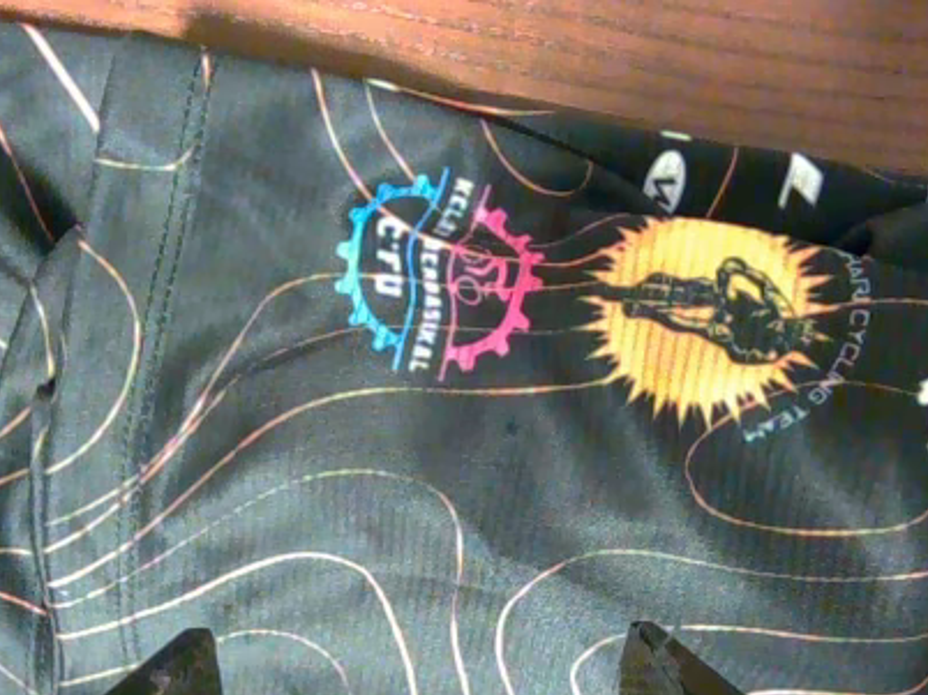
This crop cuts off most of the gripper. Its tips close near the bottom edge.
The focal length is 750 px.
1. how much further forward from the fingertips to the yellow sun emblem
0.050 meters
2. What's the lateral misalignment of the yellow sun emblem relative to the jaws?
right: 0.048 meters
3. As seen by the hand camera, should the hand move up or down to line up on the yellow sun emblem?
up
